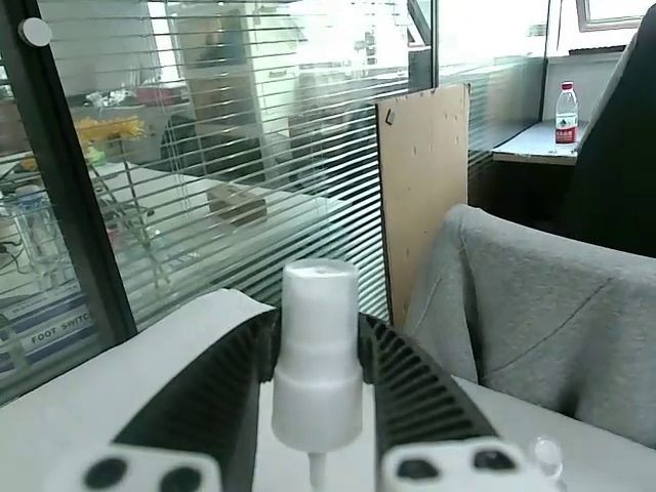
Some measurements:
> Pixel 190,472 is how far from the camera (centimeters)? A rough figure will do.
7cm
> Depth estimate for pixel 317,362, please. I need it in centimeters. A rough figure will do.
12cm
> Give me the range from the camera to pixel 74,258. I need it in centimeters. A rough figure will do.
67cm
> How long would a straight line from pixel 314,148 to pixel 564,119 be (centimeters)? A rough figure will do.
104cm
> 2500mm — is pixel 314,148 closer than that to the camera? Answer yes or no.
Yes
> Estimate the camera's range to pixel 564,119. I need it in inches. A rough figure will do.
63in
